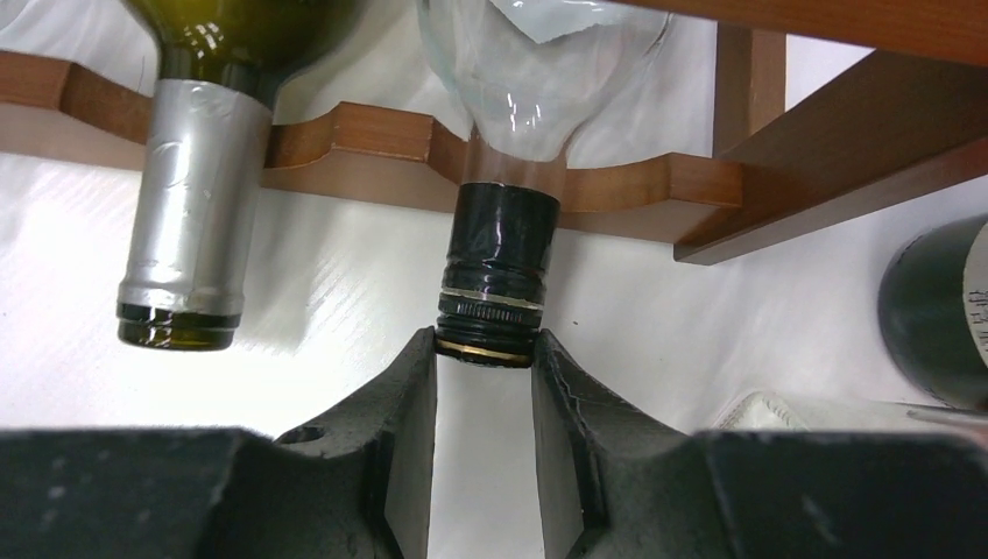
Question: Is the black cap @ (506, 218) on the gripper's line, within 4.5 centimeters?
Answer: Yes.

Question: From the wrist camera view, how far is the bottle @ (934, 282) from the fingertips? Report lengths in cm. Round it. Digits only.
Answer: 16

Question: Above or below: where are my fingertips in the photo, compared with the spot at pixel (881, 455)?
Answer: Above.

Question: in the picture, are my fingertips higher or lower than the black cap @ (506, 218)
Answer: Lower.

